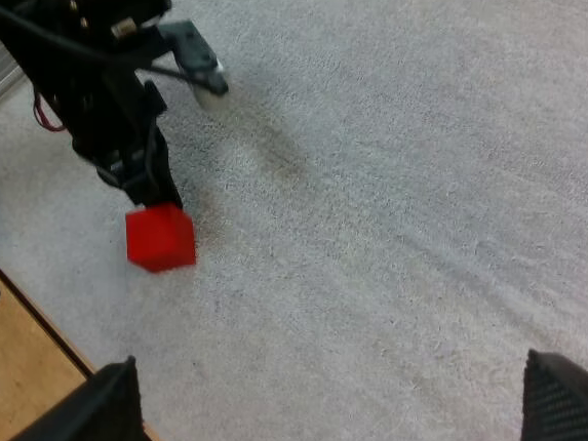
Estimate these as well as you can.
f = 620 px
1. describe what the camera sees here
A black robot gripper is at a red cube over a light grey surface, with a strip of tan wood-like material at the lower left and dark gripper parts at the bottom corners.
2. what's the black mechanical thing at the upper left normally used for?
gripping and moving objects
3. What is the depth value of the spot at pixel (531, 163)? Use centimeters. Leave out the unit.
45.6
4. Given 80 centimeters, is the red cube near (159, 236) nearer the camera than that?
yep
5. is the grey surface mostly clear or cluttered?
It's mostly clear.
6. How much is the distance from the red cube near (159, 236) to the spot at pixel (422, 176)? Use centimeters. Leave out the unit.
20.4
